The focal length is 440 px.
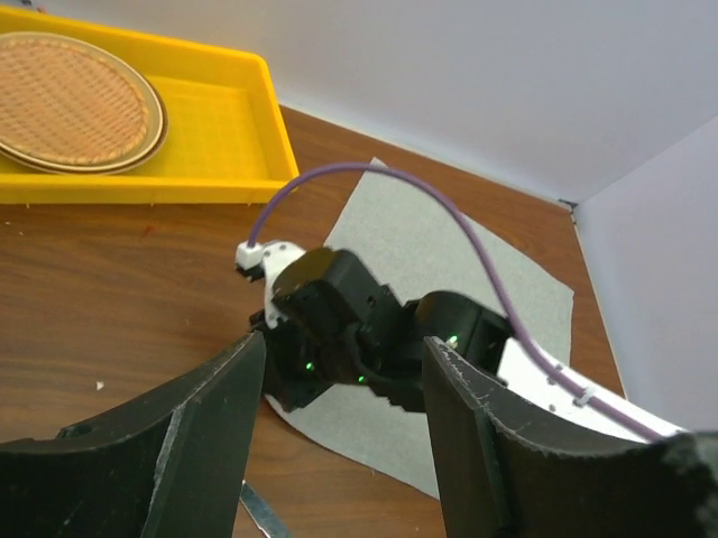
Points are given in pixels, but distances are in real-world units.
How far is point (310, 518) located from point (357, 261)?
32.8 centimetres

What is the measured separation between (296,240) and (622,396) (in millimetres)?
688

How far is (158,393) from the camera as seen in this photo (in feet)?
0.303

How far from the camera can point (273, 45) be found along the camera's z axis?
682 millimetres

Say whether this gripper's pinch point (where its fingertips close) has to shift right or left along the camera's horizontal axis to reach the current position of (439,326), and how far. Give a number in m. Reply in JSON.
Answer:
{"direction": "right", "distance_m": 0.059}

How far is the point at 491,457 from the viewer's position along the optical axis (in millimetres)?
72

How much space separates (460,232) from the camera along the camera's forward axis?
810mm

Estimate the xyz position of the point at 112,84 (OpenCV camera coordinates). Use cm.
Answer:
(-32.3, -24.0, 55.1)

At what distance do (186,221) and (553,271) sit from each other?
2.318 feet

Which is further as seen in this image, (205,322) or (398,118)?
(398,118)

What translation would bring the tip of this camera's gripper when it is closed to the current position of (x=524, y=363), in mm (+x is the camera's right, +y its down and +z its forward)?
(117, 39, 153)

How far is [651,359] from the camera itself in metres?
0.866

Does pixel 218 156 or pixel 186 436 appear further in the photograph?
pixel 218 156

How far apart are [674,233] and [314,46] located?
781 millimetres

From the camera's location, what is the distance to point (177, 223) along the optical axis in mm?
556

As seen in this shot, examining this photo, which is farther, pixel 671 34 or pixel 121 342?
pixel 671 34

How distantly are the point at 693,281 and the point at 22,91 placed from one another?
1.092 m

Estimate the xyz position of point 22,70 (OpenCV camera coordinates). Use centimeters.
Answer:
(-39.8, -23.5, 50.1)

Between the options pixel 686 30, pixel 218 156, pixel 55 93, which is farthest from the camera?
pixel 686 30

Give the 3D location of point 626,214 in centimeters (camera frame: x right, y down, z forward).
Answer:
(58.6, -13.1, 97.5)

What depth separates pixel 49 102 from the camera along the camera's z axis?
0.505 m

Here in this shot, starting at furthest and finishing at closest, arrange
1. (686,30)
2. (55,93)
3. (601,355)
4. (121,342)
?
(601,355) > (686,30) > (55,93) > (121,342)

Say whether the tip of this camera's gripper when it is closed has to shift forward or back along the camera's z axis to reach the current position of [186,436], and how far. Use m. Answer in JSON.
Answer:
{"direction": "back", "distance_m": 0.066}

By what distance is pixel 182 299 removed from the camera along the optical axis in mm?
518

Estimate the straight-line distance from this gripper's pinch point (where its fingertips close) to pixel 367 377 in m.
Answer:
0.185

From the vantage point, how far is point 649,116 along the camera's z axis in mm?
843

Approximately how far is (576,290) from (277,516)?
728mm
